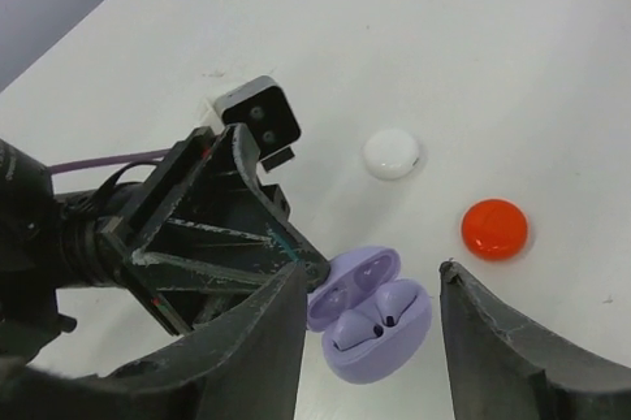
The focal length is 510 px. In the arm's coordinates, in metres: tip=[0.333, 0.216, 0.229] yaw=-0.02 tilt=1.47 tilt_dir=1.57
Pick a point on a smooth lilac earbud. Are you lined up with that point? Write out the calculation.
Smooth lilac earbud: at (355, 328)
Spot straight below the gripper: (402, 333)
Error right in the image ≈ -0.017 m
Error up in the image ≈ 0.001 m
Image right, in the arm's axes = (cos(yaw), sin(yaw)) = (cos(-0.02), sin(-0.02)) = (1.000, -0.020)
Image up, in the arm's axes = (-sin(yaw), cos(yaw)) = (0.020, 1.000)
Move = error right * image right + error up * image up = -0.017 * (1.000, -0.020) + 0.001 * (0.020, 1.000) = (-0.017, 0.001) m
New position = tip + move = (0.333, 0.216) + (-0.017, 0.001) = (0.316, 0.217) m
Distance to move = sqrt((-0.017)^2 + 0.001^2) = 0.017 m
Lined up (within 0.02 m)? 0.017 < 0.02, so yes
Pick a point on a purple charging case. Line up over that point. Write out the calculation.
Purple charging case: at (363, 269)
Spot straight below the gripper: (402, 333)
Error right in the image ≈ -0.013 m
Error up in the image ≈ 0.024 m
Image right, in the arm's axes = (cos(yaw), sin(yaw)) = (cos(-0.02), sin(-0.02)) = (1.000, -0.020)
Image up, in the arm's axes = (-sin(yaw), cos(yaw)) = (0.020, 1.000)
Move = error right * image right + error up * image up = -0.013 * (1.000, -0.020) + 0.024 * (0.020, 1.000) = (-0.013, 0.024) m
New position = tip + move = (0.333, 0.216) + (-0.013, 0.024) = (0.320, 0.240) m
Distance to move = sqrt((-0.013)^2 + 0.024^2) = 0.027 m
Already lined up (within 0.02 m)? 0.027 >= 0.02, so no
